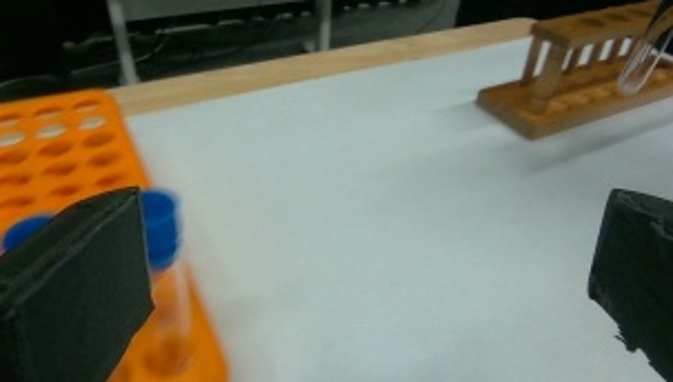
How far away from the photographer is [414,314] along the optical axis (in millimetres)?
250

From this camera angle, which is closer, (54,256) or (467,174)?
(54,256)

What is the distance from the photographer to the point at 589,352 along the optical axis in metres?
0.240

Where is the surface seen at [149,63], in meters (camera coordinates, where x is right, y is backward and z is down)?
(-0.728, -1.850, -0.497)

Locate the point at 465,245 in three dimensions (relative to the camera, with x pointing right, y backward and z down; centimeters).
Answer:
(7.8, -29.4, 3.3)

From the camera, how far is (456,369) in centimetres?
22.7

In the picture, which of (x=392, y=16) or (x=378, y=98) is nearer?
(x=378, y=98)

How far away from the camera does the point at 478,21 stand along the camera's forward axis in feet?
5.058

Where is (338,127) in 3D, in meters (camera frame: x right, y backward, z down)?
(0.001, -0.391, -0.051)

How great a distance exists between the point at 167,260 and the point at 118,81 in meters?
1.817

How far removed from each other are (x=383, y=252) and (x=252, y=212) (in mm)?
86

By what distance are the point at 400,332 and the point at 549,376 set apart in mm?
71

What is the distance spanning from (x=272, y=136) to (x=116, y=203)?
301 millimetres

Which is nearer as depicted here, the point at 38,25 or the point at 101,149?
the point at 101,149

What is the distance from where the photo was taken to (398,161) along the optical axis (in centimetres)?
35.9

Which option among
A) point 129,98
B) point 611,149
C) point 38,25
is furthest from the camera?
point 38,25

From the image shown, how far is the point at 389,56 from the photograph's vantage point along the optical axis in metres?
0.560

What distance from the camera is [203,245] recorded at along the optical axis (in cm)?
27.8

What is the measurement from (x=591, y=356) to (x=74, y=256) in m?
0.248

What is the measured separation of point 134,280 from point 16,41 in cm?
179.1

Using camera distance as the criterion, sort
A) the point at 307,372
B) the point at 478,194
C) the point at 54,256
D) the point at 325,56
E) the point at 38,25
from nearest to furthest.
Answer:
the point at 54,256
the point at 307,372
the point at 478,194
the point at 325,56
the point at 38,25

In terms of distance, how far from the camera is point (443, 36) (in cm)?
62.0

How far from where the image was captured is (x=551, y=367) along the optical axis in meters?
0.232
